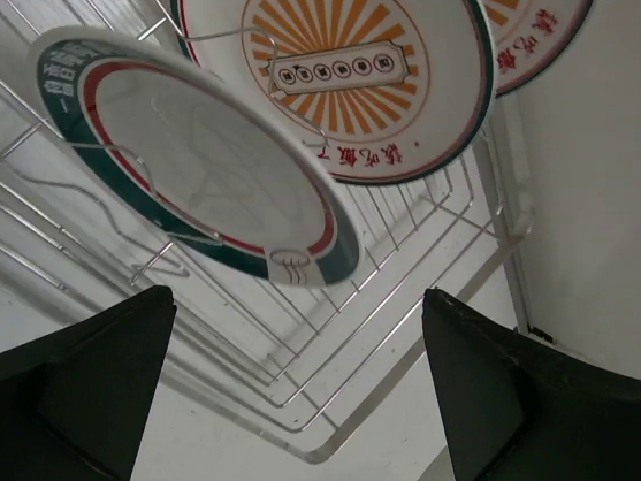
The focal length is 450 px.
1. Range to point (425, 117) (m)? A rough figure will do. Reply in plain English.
That's 0.25 meters.
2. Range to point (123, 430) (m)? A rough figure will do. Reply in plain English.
That's 0.11 meters.
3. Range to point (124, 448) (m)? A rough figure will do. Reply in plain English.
That's 0.11 meters.
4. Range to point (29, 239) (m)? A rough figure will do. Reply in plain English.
That's 0.28 meters.
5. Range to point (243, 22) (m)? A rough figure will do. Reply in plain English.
That's 0.25 meters.
